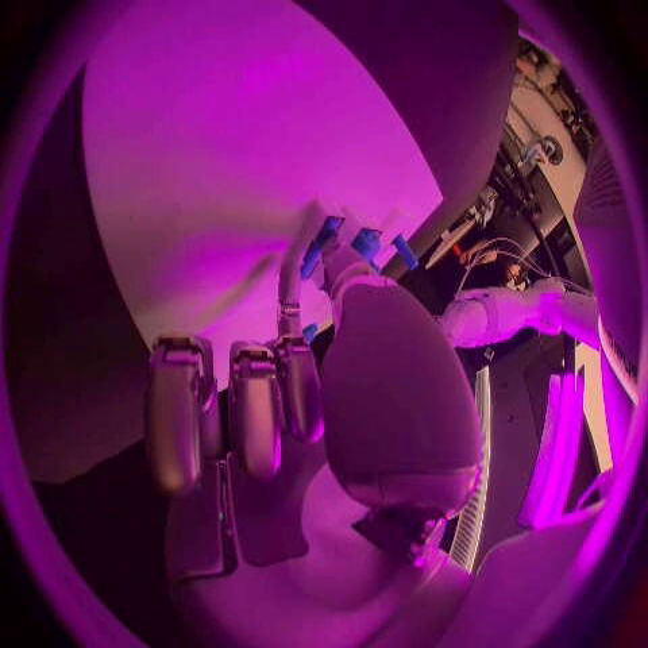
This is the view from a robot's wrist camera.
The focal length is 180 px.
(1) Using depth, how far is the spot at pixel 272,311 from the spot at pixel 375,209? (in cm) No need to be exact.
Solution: 13 cm
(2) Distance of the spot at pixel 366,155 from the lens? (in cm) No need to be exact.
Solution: 10 cm
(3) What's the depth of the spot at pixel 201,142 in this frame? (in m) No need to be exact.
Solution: 0.04 m
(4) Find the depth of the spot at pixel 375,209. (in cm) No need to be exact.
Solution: 16 cm
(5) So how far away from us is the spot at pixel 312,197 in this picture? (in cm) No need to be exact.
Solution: 10 cm
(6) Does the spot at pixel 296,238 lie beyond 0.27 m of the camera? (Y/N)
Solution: N
